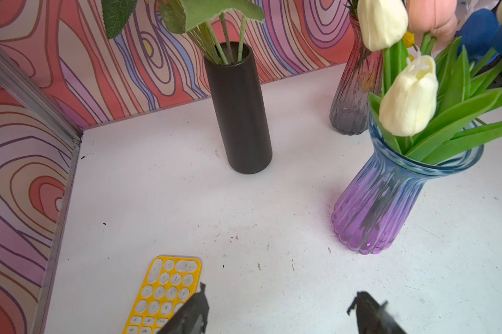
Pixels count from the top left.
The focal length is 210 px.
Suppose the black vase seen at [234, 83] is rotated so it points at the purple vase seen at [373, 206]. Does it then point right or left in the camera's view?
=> Right
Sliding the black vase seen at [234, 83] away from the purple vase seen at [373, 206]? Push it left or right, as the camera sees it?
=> Left
